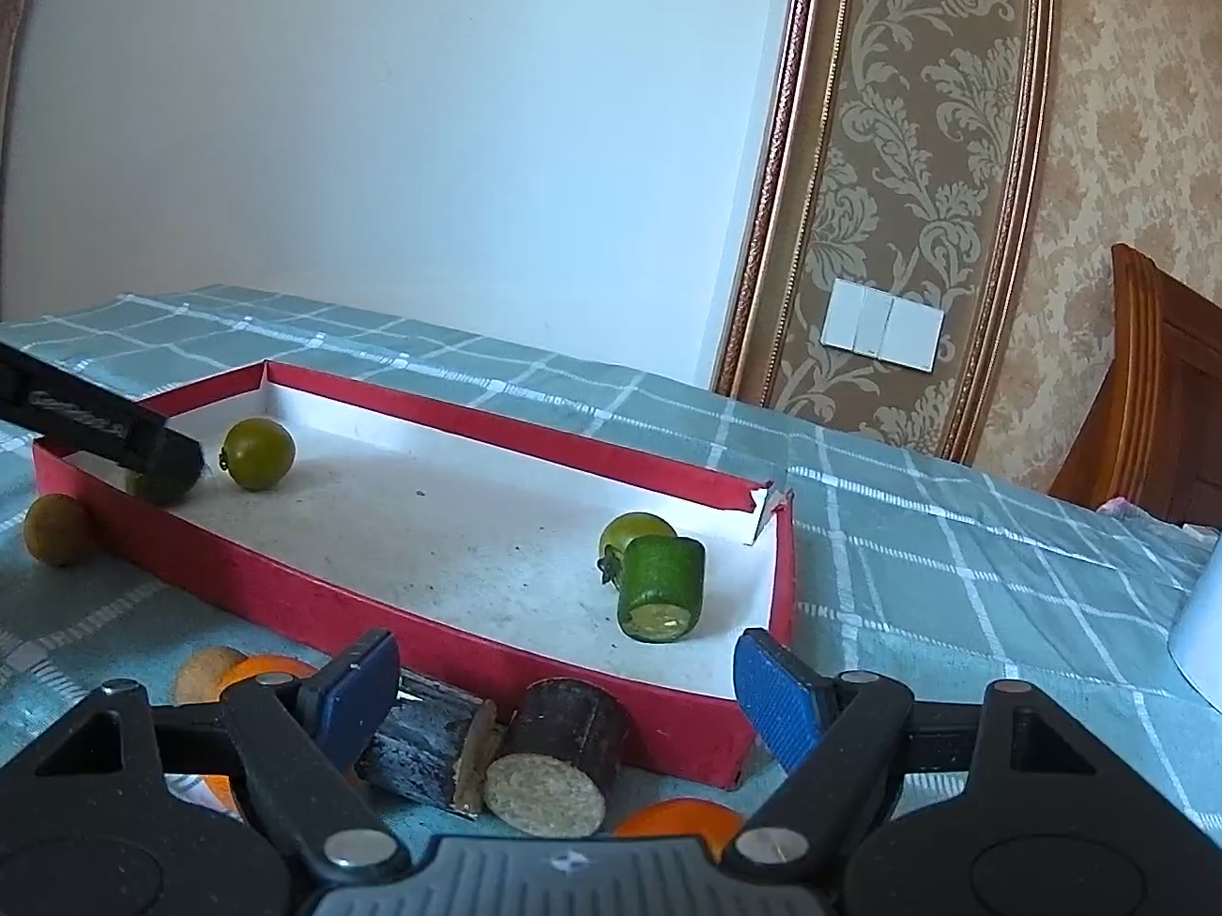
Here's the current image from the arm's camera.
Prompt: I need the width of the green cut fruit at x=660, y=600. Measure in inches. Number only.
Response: 1.2

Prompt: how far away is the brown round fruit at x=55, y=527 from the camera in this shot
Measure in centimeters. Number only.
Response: 21.7

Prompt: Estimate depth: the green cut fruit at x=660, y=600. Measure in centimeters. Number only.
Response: 24.8

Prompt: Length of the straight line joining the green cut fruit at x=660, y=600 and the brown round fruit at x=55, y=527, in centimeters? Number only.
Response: 23.4

